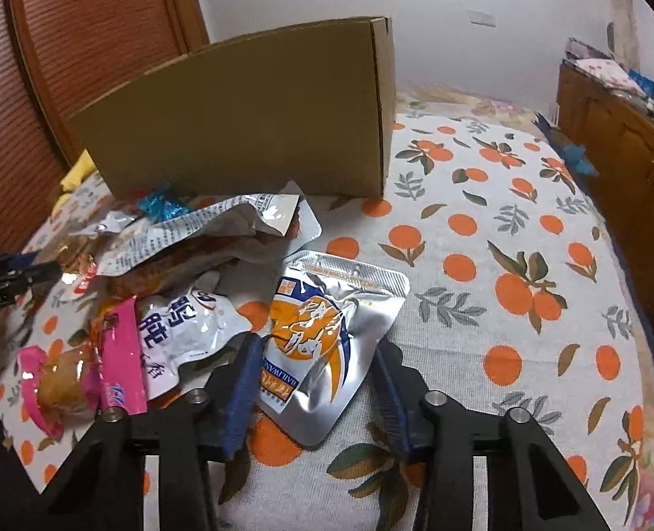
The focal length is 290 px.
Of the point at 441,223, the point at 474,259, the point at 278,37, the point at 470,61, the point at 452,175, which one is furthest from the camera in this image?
the point at 470,61

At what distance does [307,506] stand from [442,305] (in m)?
0.11

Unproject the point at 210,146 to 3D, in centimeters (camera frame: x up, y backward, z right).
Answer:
(9.0, -19.6, -8.7)

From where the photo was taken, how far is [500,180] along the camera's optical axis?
20.6cm

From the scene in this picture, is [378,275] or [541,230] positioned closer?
[378,275]

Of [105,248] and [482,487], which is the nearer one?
[482,487]

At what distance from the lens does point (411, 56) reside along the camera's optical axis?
151.3 cm

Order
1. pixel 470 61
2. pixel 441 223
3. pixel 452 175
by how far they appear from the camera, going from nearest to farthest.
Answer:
pixel 441 223 → pixel 452 175 → pixel 470 61

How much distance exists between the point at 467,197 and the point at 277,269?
14.5 centimetres

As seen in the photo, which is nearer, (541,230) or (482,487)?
(482,487)

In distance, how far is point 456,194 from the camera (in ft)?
0.65

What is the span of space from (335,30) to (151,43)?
3.888 ft

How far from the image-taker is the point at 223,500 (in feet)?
0.29

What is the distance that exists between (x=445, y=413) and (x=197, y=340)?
0.366 ft

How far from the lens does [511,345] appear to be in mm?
120

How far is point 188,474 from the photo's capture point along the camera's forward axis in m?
0.05

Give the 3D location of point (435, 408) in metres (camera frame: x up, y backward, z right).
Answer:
(-0.040, -0.071, 0.031)

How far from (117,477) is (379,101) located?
19.5 centimetres

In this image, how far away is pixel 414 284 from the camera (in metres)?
0.15

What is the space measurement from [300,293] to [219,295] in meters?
0.06

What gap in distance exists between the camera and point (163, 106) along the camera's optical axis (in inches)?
6.69

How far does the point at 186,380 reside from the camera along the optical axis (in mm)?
128

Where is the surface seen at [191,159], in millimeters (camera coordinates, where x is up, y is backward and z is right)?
(87, -210, -109)
